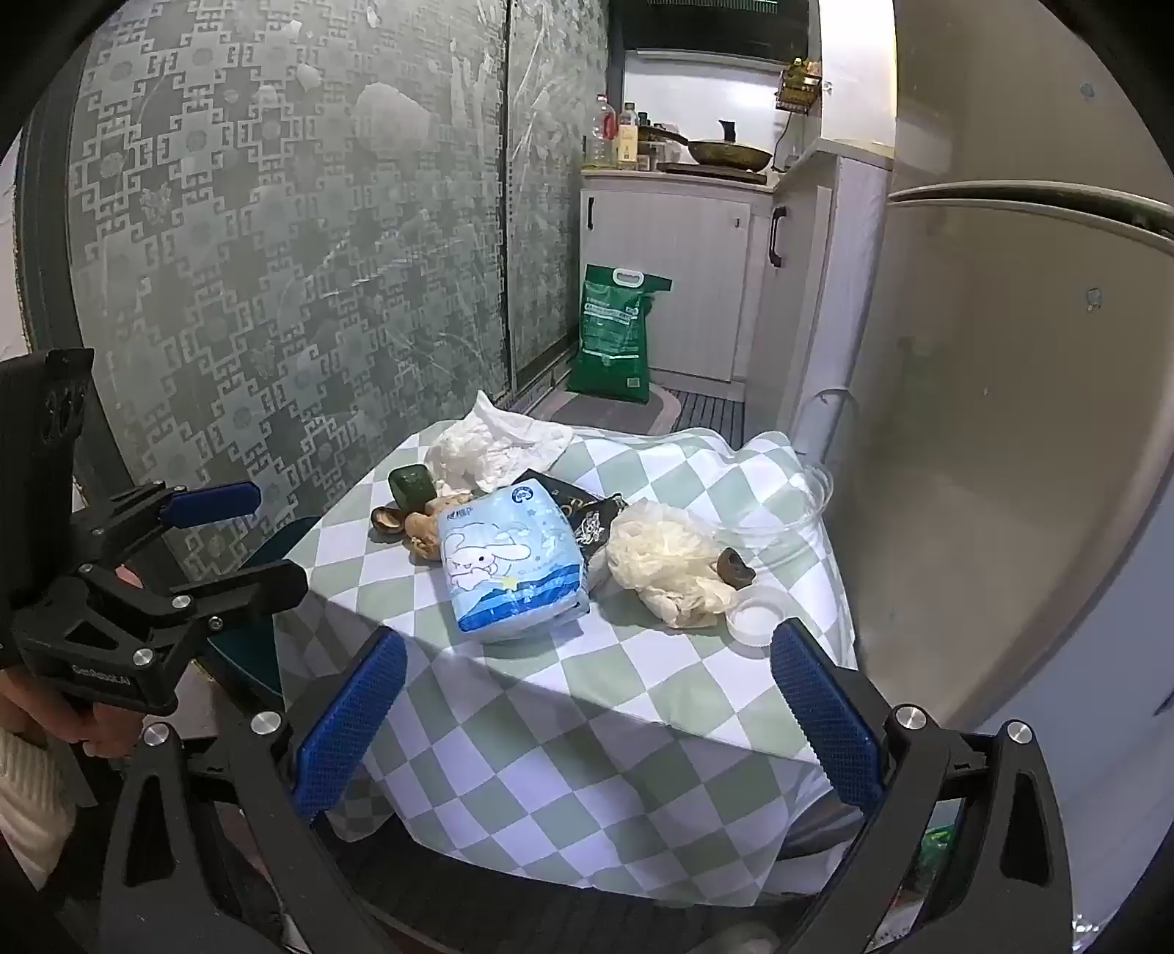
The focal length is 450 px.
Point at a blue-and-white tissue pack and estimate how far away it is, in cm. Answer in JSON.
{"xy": [507, 544], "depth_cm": 19.6}
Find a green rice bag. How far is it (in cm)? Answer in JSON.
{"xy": [609, 365], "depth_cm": 135.7}
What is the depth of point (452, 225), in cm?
72.5
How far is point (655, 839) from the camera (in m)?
0.16
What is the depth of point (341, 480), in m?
0.64
